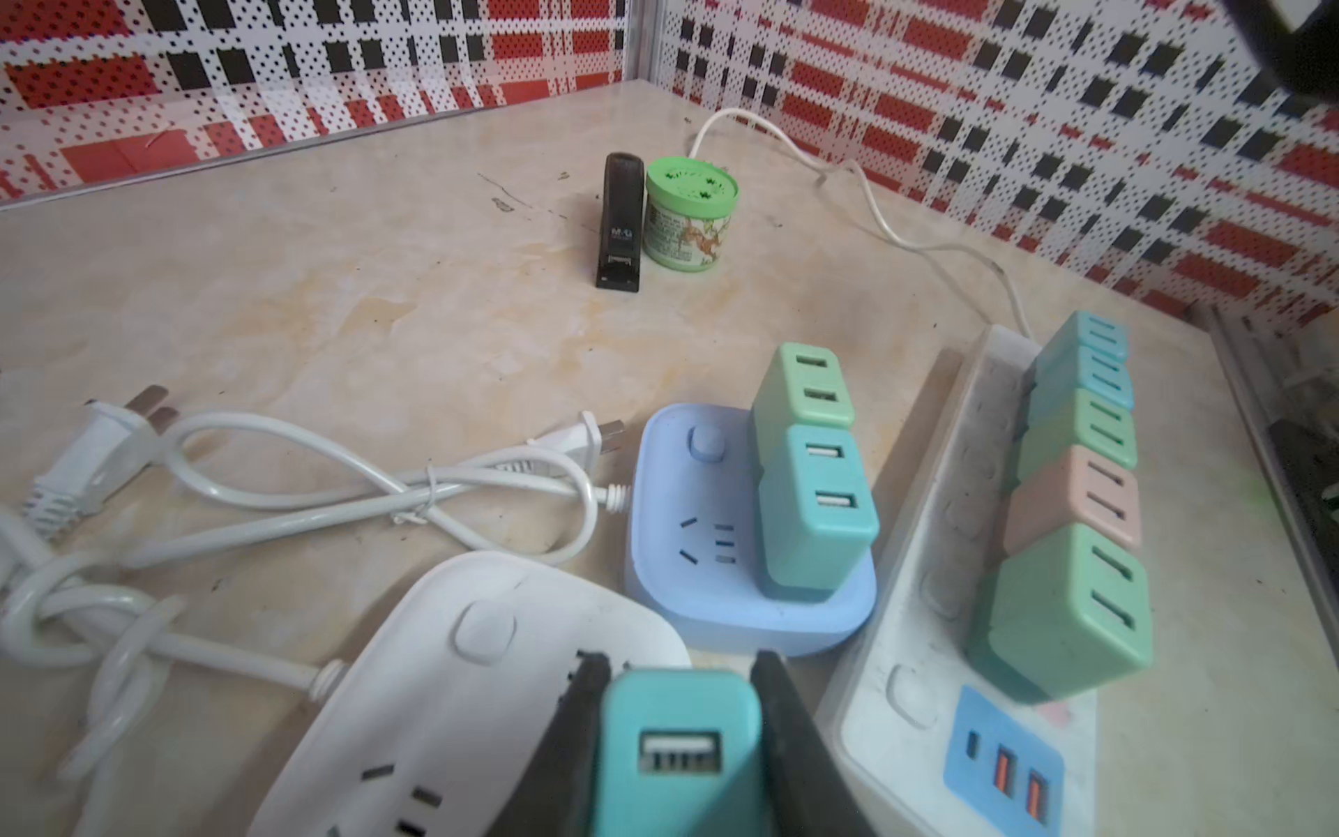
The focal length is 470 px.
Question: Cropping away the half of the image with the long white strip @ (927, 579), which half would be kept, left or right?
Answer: left

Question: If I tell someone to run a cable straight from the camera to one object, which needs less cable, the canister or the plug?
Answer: the plug

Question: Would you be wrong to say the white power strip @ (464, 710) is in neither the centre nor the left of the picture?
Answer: yes

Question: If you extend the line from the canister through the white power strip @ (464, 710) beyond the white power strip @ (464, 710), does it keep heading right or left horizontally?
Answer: left

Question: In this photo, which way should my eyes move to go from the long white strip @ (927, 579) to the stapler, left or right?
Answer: left

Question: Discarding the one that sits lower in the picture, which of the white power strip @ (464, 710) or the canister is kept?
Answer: the canister

